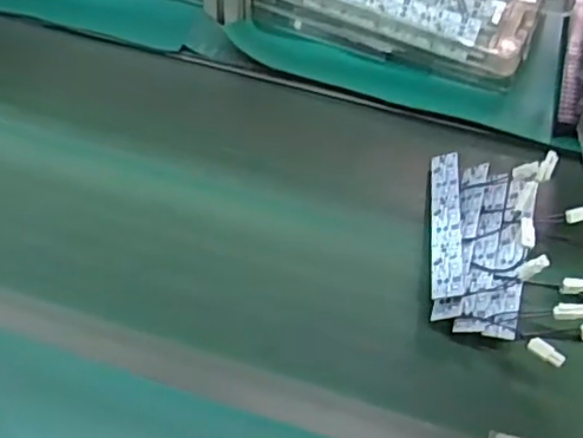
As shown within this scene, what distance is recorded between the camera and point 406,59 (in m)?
0.786

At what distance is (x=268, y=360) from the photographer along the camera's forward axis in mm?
470

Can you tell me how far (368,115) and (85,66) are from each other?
0.303m

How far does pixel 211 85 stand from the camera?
29.20 inches

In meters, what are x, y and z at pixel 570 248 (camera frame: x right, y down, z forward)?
(0.250, 0.027, 0.596)

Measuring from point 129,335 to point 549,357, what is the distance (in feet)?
0.994

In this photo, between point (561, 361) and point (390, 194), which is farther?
point (390, 194)

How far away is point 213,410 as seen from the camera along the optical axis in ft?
1.428

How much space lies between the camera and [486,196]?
0.610 metres

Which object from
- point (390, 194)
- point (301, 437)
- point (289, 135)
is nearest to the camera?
point (301, 437)

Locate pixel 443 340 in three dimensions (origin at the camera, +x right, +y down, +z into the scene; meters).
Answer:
(0.117, 0.094, 0.505)

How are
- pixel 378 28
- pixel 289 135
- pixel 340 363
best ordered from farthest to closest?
pixel 378 28 → pixel 289 135 → pixel 340 363

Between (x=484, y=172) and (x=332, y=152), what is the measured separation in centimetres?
14.6

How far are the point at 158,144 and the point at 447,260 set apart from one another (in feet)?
1.017

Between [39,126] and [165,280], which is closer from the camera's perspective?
[165,280]

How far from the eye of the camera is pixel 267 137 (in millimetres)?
692

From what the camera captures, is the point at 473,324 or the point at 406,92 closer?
the point at 473,324

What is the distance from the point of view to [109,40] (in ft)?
2.589

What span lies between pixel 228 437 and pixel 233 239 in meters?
0.190

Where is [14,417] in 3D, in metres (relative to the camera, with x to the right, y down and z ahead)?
(-0.180, 0.130, 0.430)

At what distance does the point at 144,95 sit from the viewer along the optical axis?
73.0 centimetres

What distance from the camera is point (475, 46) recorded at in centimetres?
75.9

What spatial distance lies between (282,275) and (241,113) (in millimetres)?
241
